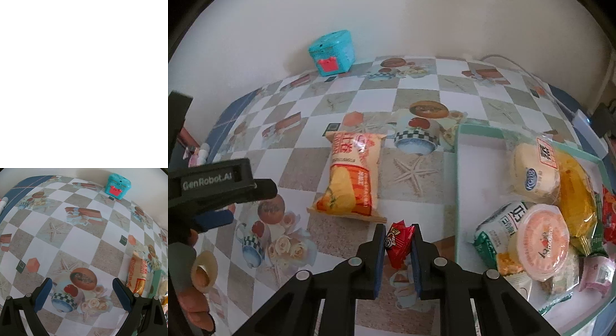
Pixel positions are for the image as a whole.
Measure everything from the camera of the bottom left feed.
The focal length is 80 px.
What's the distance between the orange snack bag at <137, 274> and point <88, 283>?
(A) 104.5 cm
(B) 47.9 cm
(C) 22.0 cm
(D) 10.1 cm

D

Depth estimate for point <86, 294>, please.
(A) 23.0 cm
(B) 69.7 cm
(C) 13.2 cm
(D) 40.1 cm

C

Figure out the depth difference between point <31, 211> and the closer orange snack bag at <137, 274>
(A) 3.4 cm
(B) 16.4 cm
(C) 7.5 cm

A

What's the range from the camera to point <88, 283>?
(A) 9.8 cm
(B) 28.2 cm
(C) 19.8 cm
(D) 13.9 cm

D

